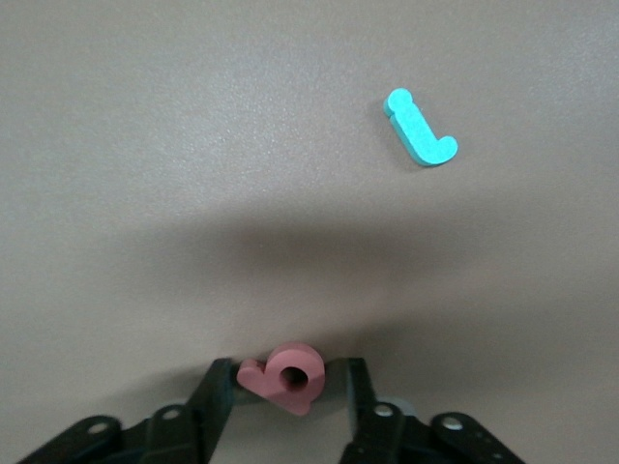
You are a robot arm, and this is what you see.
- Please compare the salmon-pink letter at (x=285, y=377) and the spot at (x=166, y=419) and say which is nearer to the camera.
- That's the spot at (x=166, y=419).
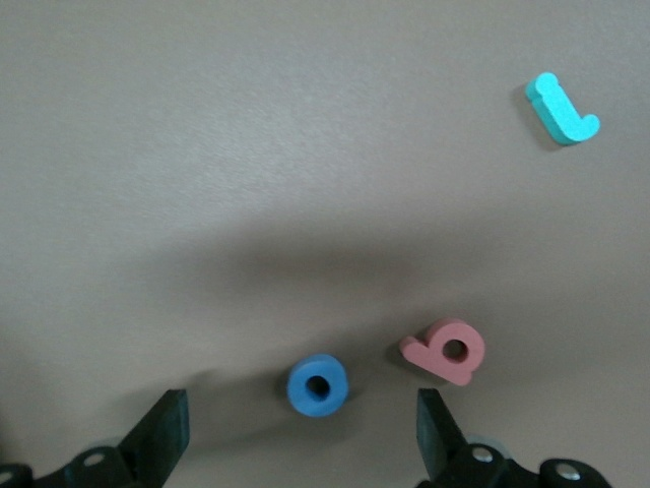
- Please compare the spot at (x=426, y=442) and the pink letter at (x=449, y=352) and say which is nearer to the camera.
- That's the spot at (x=426, y=442).
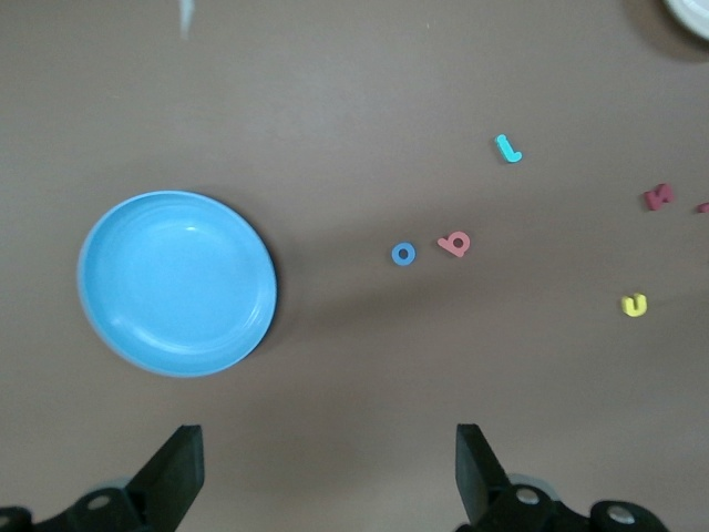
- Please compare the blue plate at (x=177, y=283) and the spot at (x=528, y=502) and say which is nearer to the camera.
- That's the spot at (x=528, y=502).
